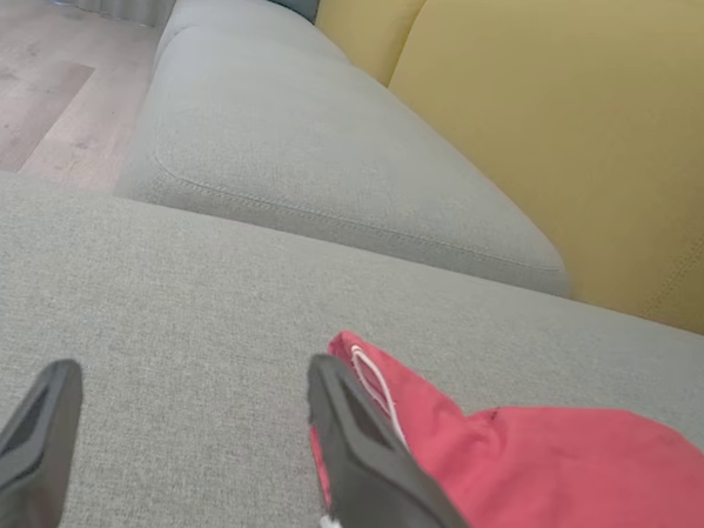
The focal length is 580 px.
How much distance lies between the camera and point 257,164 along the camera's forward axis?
2.209 feet

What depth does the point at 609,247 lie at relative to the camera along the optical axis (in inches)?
32.46

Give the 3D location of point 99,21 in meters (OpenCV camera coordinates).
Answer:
(-1.363, -1.349, 3.047)

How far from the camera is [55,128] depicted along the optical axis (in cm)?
149.2

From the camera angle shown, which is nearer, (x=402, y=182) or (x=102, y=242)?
(x=102, y=242)

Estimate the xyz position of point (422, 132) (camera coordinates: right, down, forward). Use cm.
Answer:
(11.1, -22.2, 107.7)

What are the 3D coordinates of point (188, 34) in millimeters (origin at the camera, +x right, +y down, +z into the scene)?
(-385, -549, 1374)

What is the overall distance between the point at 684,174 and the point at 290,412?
64.7cm

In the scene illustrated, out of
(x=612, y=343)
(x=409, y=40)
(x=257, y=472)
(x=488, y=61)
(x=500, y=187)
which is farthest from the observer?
(x=409, y=40)

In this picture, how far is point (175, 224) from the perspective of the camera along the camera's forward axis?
16.77 inches

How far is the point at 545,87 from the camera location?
1041 mm

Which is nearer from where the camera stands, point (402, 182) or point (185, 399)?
point (185, 399)

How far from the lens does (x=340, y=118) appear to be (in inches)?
36.20

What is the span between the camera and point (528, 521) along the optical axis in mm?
231

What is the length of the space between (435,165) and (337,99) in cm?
23.6

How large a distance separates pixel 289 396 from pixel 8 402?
13.1 cm

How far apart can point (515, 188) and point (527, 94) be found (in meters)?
0.17

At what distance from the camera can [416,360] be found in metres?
0.35

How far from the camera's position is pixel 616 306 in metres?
0.81

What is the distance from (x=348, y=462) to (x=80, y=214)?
0.36 meters

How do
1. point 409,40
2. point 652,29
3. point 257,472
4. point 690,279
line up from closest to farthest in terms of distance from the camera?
point 257,472
point 690,279
point 652,29
point 409,40

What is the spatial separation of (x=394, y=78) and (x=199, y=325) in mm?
1464
